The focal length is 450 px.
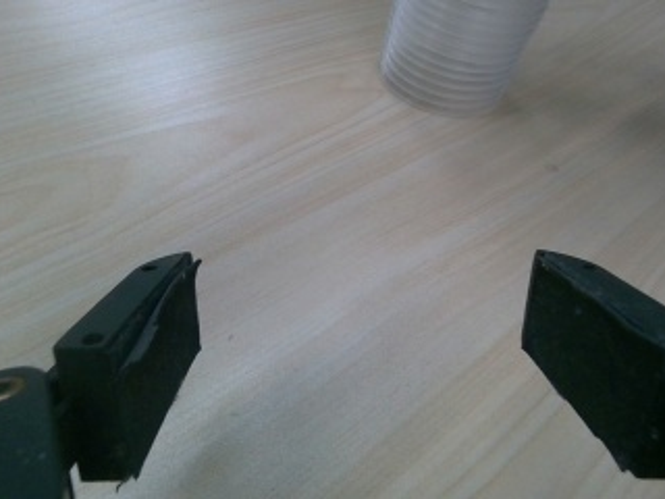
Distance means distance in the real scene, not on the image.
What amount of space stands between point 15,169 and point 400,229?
155 mm

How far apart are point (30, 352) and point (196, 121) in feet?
0.387

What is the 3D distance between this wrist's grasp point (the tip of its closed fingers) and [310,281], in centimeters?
5.2

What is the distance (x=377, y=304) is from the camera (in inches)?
6.41

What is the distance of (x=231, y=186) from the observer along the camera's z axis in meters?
0.185

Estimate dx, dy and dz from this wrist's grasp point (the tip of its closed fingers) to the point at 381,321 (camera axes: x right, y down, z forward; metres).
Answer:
(0.011, 0.018, 0.045)

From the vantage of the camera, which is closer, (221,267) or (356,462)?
(356,462)

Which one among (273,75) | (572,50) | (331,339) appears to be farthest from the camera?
(572,50)

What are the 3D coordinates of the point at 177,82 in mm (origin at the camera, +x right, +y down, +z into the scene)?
(-76, -82, 219)

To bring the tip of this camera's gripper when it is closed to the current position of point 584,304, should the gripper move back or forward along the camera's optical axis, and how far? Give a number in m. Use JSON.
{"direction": "back", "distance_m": 0.033}

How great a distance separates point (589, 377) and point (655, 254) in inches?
6.10

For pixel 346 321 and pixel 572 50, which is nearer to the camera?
pixel 346 321

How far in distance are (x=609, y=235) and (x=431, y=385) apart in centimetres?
11.7

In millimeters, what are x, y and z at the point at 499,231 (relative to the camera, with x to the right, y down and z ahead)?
(71, -7, 193)

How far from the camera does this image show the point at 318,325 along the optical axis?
155mm

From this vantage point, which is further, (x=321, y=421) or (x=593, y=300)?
(x=321, y=421)

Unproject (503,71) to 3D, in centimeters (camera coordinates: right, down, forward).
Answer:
(8.5, -8.8, 22.5)

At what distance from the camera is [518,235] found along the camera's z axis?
0.634 feet

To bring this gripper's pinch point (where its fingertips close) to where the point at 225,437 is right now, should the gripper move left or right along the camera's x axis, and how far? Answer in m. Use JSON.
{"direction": "left", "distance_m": 0.037}

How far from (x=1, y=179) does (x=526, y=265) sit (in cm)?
21.0

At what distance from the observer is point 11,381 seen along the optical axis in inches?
2.41

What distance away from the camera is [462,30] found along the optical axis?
0.666ft

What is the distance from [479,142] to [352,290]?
0.374ft

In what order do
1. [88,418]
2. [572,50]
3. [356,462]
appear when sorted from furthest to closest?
[572,50], [356,462], [88,418]

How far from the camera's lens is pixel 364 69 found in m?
0.251

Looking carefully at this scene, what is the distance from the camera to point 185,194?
0.179 m

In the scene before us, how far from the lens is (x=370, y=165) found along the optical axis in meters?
0.205
